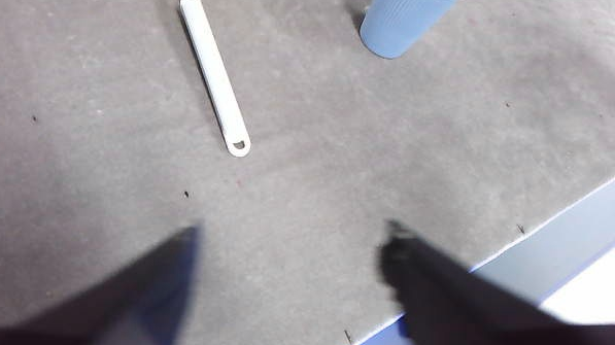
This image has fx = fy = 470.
The axial distance from the jaws to the handle at (236, 136) is 25.0 centimeters.
The end effector points straight at the cup at (399, 5) after shifting 10.2 centimeters to the right and 3.8 centimeters up.
Centering the tool tip on the handle at (236, 136) calls for a sideways translation of 4.7 centimeters to the left.
In the gripper's forward direction, the gap from the tips to the cup at (399, 5) measures 35.3 centimeters.
